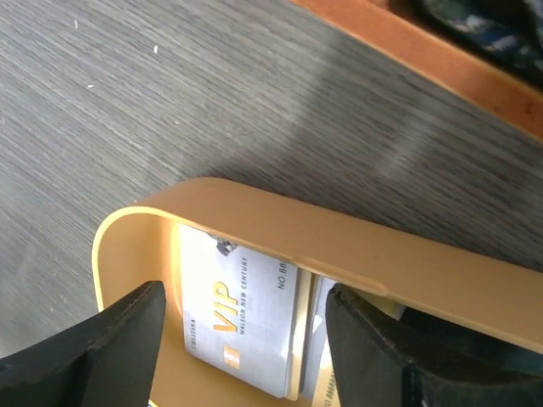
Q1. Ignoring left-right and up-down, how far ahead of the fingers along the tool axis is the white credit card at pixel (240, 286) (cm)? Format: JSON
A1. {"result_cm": 1.1}

